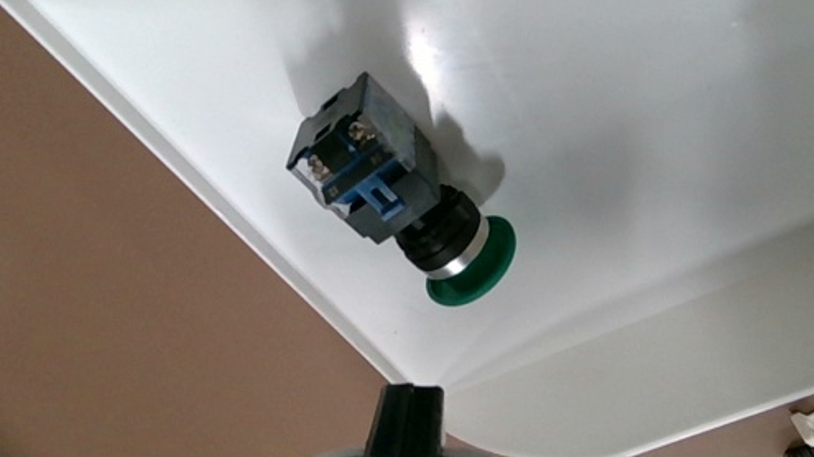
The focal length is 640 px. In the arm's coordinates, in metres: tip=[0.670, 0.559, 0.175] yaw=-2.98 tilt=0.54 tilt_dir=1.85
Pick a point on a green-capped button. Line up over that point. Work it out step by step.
Green-capped button: pixel (400, 199)
Where the gripper would land: (404, 255)
Offset right in the picture ≈ 0.000 m
Offset up in the picture ≈ 0.026 m
Picture right, in the arm's axes = (cos(yaw), sin(yaw)) = (cos(-2.98), sin(-2.98)) = (-0.987, -0.161)
Picture up, in the arm's axes = (-sin(yaw), cos(yaw)) = (0.161, -0.987)
Move = offset right × picture right + offset up × picture up = 0.000 × (-0.987, -0.161) + 0.026 × (0.161, -0.987) = (0.004, -0.026) m
Goal = tip + move = (0.670, 0.559) + (0.004, -0.026) = (0.674, 0.533) m
Distance to move = √(0.004² + (-0.026)²) = 0.026 m
Lined up before moving (within 0.02 m)? 0.026 ≥ 0.02, so no
